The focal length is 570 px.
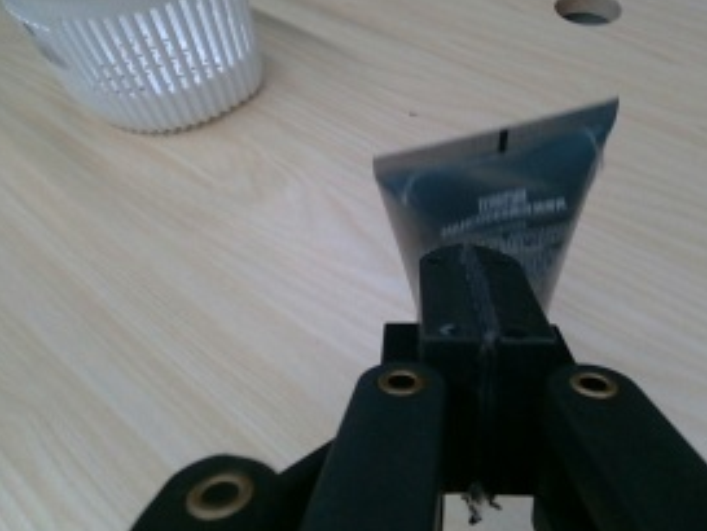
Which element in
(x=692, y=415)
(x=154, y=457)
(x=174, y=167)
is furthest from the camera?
(x=174, y=167)

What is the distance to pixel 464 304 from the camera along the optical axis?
0.088 metres

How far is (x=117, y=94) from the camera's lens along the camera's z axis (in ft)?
1.129

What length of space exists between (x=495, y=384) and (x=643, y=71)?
1.179ft

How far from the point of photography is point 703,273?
0.260 metres

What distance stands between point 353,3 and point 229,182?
20.3 cm

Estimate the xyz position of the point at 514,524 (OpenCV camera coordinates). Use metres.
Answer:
(0.061, 0.098, 0.209)

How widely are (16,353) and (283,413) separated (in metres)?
0.138

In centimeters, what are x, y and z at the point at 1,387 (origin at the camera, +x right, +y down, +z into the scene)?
(-16.1, 5.6, 27.7)

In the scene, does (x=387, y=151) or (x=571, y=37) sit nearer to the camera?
(x=387, y=151)

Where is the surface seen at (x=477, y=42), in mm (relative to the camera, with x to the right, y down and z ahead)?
(90, -161, 394)

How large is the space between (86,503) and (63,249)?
144 mm

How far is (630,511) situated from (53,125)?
0.424 m

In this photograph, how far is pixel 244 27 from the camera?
0.348m

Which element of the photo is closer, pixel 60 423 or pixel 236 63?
pixel 60 423

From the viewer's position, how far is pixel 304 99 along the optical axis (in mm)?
377

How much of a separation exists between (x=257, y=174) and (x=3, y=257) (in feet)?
0.470

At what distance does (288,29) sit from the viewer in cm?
43.0

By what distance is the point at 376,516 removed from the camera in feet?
0.172

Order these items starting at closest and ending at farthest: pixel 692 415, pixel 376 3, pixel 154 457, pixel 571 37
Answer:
pixel 692 415
pixel 154 457
pixel 571 37
pixel 376 3

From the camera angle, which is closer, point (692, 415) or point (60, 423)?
point (692, 415)

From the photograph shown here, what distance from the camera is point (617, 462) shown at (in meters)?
0.056

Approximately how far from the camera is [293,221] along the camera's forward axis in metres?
0.314
